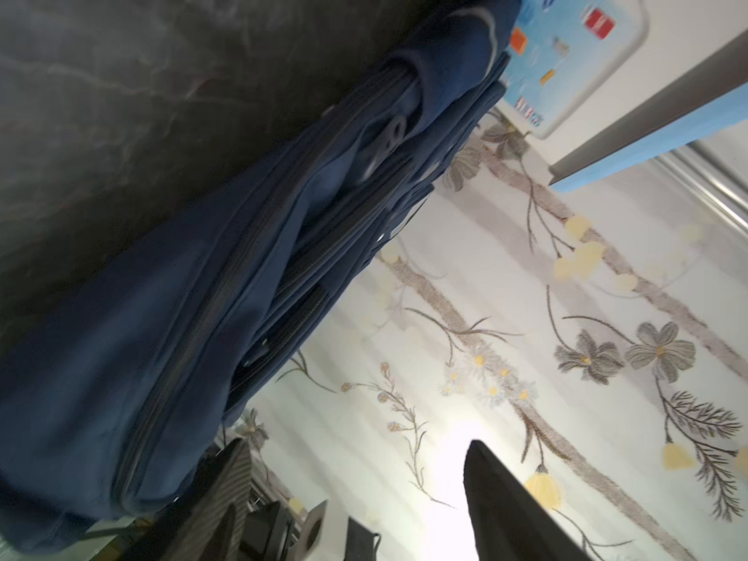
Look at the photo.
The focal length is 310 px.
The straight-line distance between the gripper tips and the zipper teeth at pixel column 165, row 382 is 6.8 cm.
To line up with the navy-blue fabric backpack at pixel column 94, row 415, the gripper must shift left.
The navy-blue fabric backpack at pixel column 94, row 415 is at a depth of 10.4 cm.
